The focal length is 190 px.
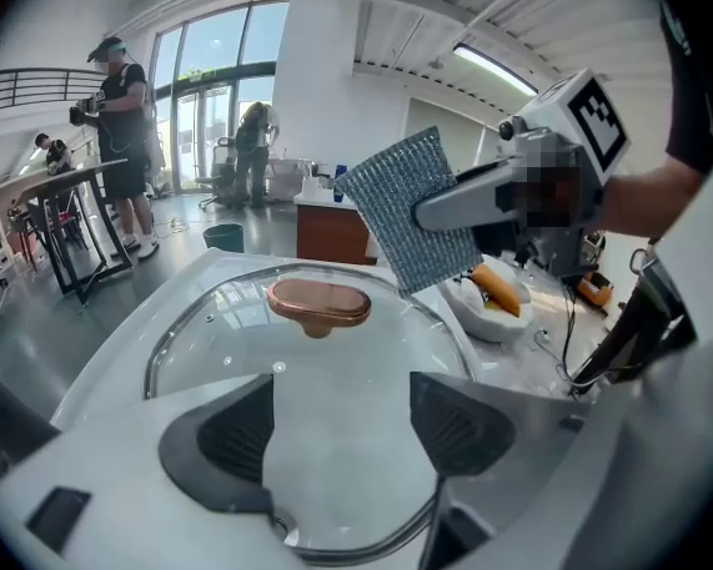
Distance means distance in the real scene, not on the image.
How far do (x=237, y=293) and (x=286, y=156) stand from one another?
3.537m

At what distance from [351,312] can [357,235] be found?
951mm

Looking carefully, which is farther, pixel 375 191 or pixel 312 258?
pixel 312 258

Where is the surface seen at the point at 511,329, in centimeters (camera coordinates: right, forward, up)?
(118.5, 120.6, -34.7)

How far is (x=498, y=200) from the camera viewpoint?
3.96 inches

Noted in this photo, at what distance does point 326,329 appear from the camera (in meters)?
0.129

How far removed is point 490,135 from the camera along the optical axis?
276.4 centimetres

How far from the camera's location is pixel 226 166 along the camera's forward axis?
218.9 cm

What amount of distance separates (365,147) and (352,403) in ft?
11.972

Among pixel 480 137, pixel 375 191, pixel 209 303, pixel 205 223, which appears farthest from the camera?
pixel 480 137

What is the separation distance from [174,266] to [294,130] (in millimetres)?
2927

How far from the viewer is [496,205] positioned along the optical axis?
0.103 m

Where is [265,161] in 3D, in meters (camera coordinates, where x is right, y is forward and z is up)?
(-1.410, 2.412, 1.952)

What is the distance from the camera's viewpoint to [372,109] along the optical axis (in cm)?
245.6

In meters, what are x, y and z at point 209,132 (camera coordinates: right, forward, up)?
(-2.926, 2.462, 3.091)

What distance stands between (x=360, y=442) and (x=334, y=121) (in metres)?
3.770

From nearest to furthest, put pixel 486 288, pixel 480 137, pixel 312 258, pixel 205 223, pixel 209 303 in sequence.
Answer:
pixel 209 303 → pixel 312 258 → pixel 486 288 → pixel 205 223 → pixel 480 137

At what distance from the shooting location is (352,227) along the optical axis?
99.4cm

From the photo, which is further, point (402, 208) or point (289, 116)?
point (289, 116)

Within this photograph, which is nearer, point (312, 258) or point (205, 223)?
point (312, 258)

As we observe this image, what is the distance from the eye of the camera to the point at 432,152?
118mm

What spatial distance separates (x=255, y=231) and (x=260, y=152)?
1595 mm

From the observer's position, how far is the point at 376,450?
0.186m
